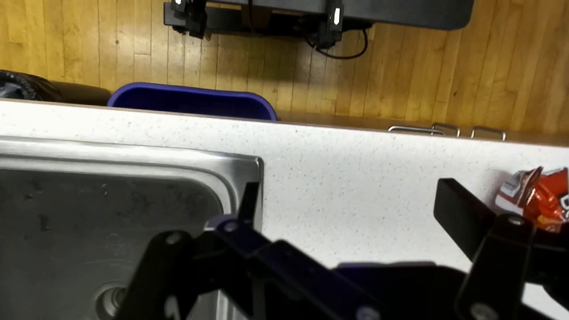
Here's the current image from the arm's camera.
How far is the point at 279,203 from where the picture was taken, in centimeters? It's about 42.4 centimeters away.
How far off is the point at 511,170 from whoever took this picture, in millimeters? 449 millimeters.
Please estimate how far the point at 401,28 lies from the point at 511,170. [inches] I'd say 36.7 inches.
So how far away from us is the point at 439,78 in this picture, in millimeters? Roughly 1277 millimeters.
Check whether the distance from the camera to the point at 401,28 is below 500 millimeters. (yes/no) no
